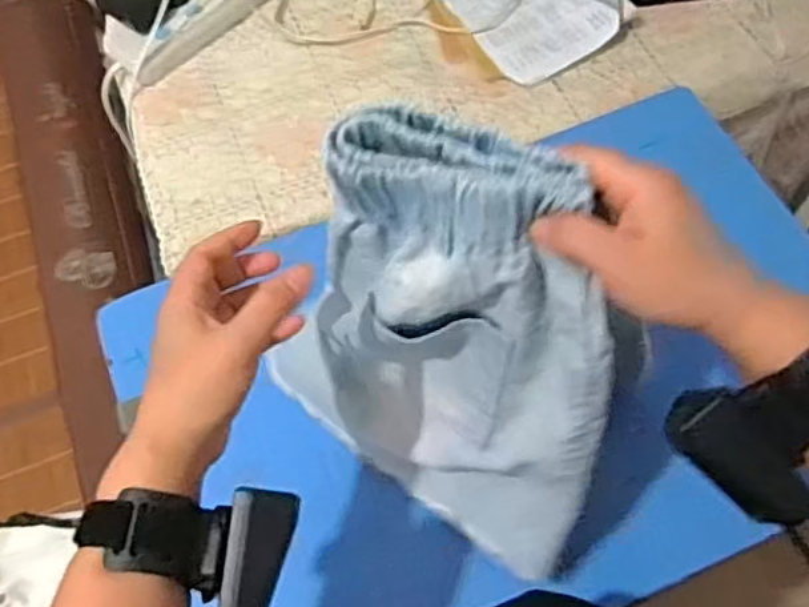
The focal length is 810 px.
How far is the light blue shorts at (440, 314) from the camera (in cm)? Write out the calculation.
Endpoints: (548, 149), (446, 521)
Actual size ~ 23.9 cm
Size in the image = sqrt((548 - 446)**2 + (521 - 149)**2) = 386 px
Distance from the camera = focal length * actual size / size in the image = 810 * 23.9 / 386 = 50.2 cm
